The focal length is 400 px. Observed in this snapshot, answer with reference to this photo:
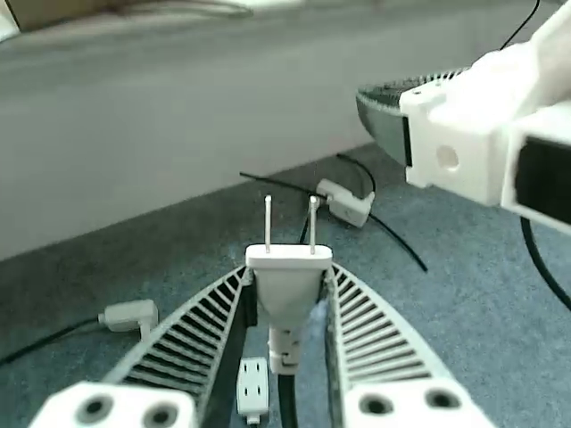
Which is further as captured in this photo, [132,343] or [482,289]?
[482,289]

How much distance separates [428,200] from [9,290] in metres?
0.548

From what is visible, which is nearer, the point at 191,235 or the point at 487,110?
the point at 487,110

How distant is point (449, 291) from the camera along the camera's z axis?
48.1 cm

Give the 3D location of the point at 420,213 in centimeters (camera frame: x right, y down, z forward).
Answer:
(19.0, -0.2, 56.8)

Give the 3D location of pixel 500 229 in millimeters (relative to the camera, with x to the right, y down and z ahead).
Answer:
(293, 20, 552)

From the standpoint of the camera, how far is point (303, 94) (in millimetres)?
533

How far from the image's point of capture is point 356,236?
1.751 feet

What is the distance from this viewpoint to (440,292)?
47.9cm

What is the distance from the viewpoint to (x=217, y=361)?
0.303 ft

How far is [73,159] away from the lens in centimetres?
44.0

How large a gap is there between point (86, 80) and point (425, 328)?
0.432 m

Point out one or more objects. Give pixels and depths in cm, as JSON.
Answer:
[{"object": "wall", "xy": [179, 134], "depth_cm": 48.4}, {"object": "white two-prong plug", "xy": [287, 285], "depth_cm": 13.7}]

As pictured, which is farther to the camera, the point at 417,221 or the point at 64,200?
the point at 417,221

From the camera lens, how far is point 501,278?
496 mm

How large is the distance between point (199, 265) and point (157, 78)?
21.8 cm

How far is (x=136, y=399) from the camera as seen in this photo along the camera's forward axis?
0.073m

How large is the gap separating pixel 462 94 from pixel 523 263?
44.9 cm
